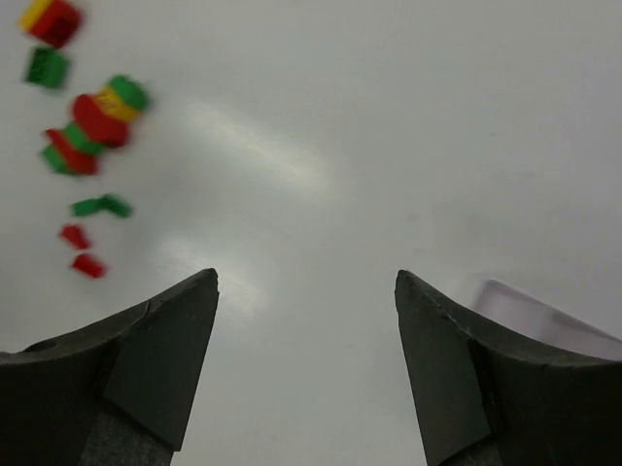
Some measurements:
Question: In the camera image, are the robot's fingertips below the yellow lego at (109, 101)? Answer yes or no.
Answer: yes

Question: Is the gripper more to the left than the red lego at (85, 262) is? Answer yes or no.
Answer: no

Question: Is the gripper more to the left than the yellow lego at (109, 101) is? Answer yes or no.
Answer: no

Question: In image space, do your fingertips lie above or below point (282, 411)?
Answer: above

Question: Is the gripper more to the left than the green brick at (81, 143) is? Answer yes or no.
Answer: no

